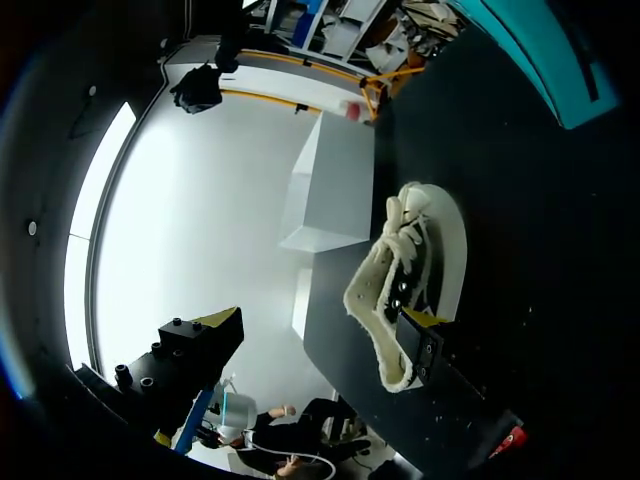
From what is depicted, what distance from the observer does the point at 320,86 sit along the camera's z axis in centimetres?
176.2

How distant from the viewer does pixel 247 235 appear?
1.535 meters

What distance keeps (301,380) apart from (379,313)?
1774 mm

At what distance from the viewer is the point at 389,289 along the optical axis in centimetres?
18.0

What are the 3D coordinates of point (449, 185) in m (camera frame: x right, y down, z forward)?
(0.171, -0.069, 0.237)

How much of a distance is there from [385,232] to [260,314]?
1.489 meters

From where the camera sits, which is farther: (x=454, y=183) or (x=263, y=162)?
(x=263, y=162)

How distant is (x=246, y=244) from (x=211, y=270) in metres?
0.340

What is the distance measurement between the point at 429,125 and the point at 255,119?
1.836 meters

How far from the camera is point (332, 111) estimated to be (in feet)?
6.861

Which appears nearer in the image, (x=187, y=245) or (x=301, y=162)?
(x=301, y=162)

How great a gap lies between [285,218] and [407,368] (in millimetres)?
647

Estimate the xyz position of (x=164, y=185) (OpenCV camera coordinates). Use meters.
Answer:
(-1.300, -0.431, 1.363)

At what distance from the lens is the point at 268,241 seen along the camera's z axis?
1.580 metres

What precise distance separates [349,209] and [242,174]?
1429 millimetres

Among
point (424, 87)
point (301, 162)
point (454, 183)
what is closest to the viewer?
point (454, 183)

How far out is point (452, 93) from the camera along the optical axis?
8.81 inches

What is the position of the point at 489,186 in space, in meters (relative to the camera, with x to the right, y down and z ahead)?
(0.188, -0.057, 0.174)

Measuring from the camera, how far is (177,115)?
1.457 meters

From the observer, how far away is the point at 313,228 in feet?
1.294

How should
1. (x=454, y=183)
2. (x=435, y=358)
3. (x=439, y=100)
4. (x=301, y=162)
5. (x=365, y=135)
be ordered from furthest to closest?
(x=301, y=162) > (x=365, y=135) > (x=439, y=100) > (x=454, y=183) > (x=435, y=358)

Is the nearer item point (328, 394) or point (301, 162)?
point (301, 162)

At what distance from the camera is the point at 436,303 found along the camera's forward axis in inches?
7.34
